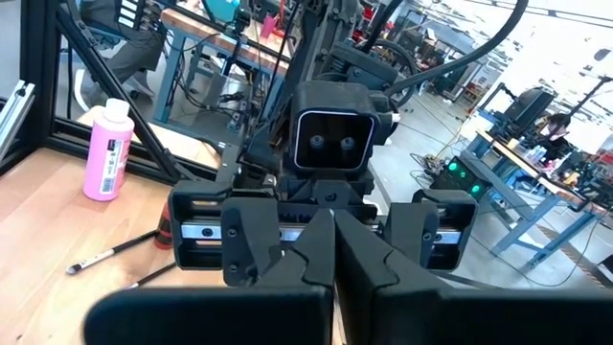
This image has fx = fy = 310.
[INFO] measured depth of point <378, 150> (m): 3.878
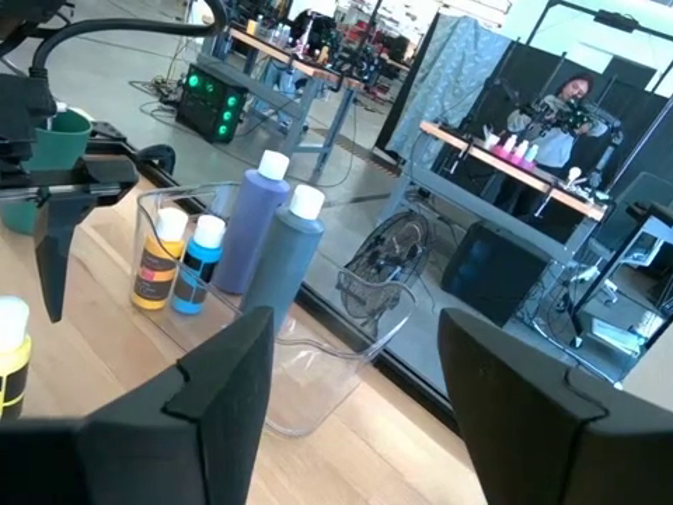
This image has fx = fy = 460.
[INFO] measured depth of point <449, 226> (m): 3.381
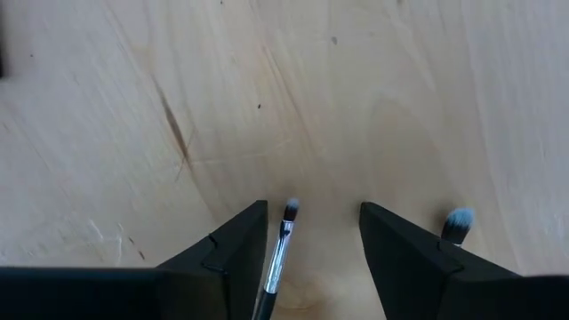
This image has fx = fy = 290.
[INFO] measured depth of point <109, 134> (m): 0.103
